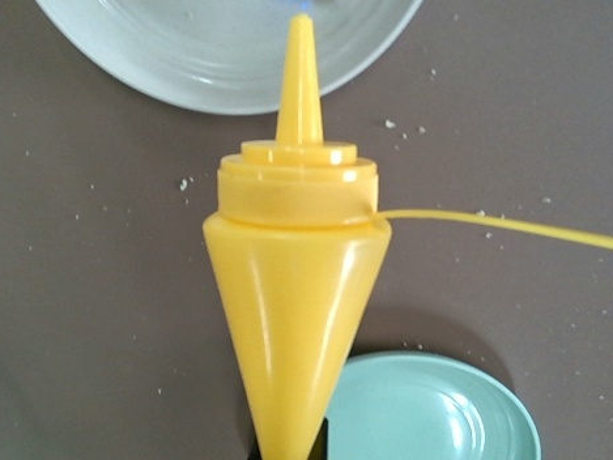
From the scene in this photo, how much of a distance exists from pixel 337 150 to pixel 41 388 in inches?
13.03

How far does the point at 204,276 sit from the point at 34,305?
11.3 cm

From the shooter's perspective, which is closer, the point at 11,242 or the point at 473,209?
the point at 473,209

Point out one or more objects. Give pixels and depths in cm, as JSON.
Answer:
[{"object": "beige plate", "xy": [204, 49], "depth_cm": 26.3}, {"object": "mint-green plate", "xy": [448, 434], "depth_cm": 34.5}, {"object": "yellow squeeze bottle", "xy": [294, 281], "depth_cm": 11.1}]

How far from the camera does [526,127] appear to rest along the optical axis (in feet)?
0.897

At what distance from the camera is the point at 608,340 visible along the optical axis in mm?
318

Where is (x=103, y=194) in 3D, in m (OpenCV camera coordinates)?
(-0.117, -0.020, 0.299)

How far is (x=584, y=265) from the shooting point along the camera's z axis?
0.987 ft

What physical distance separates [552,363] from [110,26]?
0.328 m

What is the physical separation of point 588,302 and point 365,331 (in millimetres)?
143

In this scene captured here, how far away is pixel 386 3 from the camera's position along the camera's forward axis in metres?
0.239

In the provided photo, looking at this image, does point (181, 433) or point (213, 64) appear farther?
point (181, 433)

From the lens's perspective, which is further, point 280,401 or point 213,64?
point 213,64

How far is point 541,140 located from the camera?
276 millimetres

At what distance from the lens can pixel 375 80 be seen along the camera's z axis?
10.58 inches

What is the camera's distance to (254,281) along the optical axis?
11.2 cm

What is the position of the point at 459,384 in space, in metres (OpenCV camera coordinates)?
(0.101, 0.102, 0.323)

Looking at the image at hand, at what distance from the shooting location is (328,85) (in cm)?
24.6
